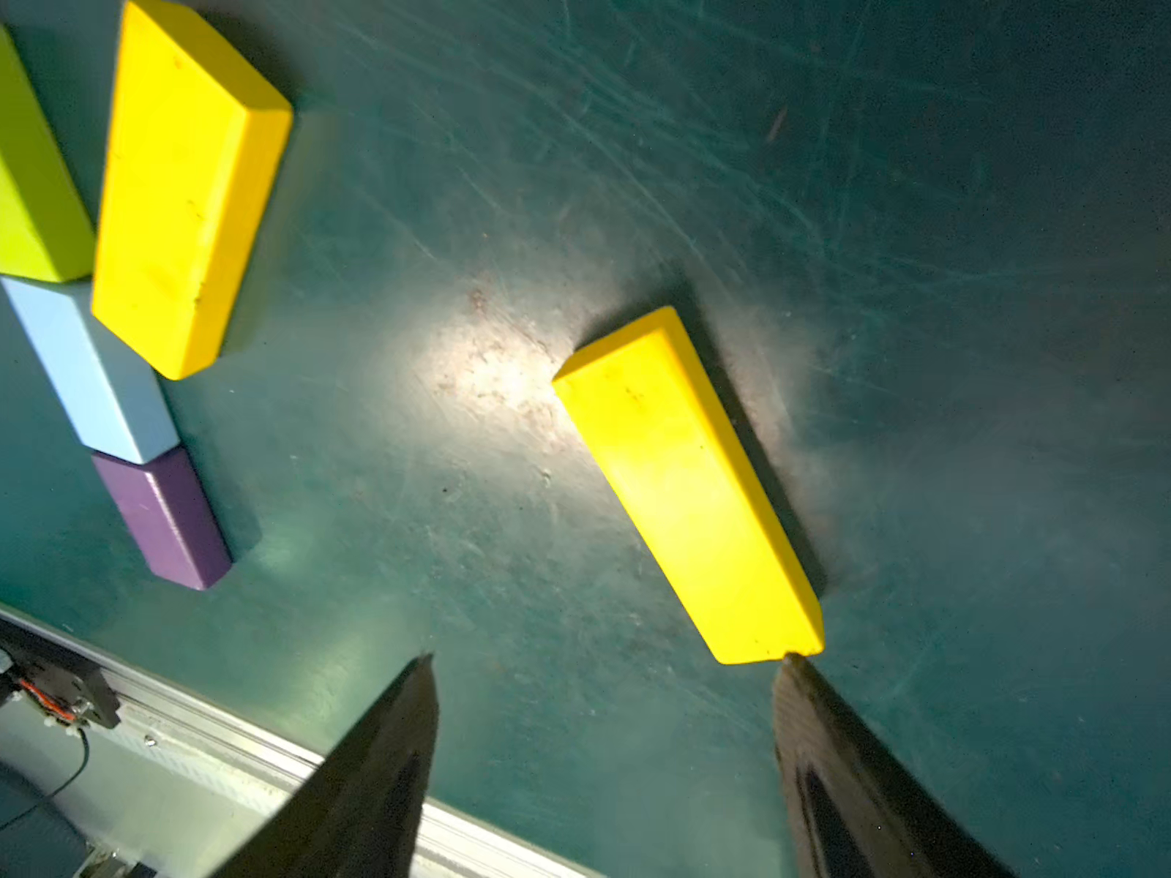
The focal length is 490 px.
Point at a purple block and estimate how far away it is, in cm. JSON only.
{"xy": [157, 492], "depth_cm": 17.9}
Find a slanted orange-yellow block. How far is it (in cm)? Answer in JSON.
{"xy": [201, 120], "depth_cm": 10.6}
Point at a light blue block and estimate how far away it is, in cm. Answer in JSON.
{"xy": [99, 373], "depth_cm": 15.6}
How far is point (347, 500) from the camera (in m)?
0.170
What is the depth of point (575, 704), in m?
0.187
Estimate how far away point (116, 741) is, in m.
0.388
